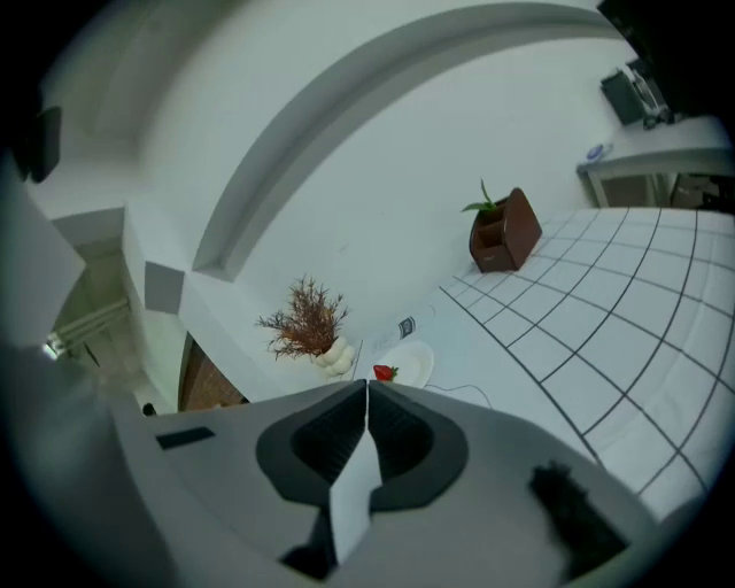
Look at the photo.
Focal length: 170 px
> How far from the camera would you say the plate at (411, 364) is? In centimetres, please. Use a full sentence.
The range from the camera to the plate at (411, 364) is 28.8 centimeters.
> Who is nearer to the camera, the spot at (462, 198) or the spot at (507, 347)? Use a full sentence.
Comparing how far the spot at (462, 198) and the spot at (507, 347) are from the camera, the nearer is the spot at (507, 347).
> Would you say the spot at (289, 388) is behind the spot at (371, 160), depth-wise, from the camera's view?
yes
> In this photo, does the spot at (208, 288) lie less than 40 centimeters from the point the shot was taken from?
no
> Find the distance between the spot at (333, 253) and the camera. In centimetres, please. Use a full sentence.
From the viewpoint of this photo, the spot at (333, 253) is 60.0 centimeters away.
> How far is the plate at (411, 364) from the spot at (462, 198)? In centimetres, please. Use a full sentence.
Between the plate at (411, 364) and the spot at (462, 198), the distance is 50.9 centimeters.
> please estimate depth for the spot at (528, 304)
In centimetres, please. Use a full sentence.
As far as I can tell, the spot at (528, 304) is 19.8 centimeters from the camera.
